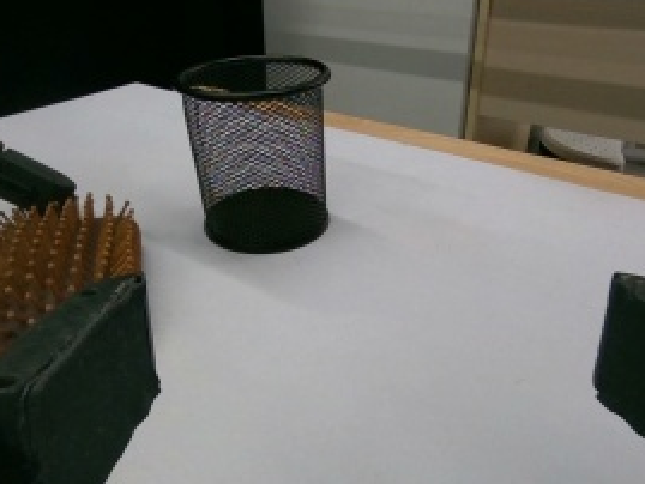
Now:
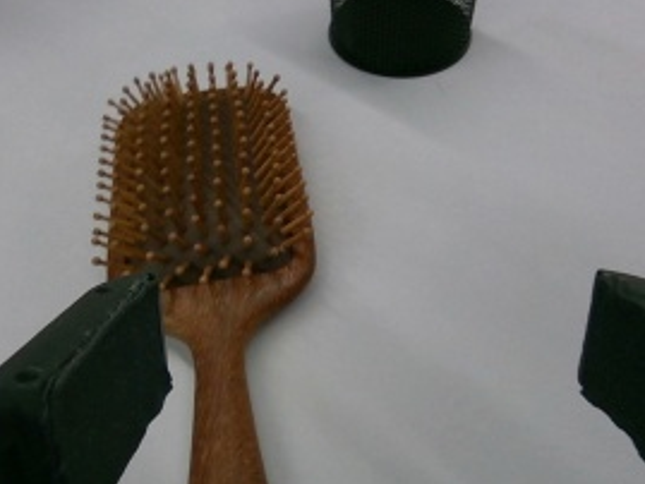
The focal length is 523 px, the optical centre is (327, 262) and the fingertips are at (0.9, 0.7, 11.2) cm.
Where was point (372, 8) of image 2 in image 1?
[239, 203]
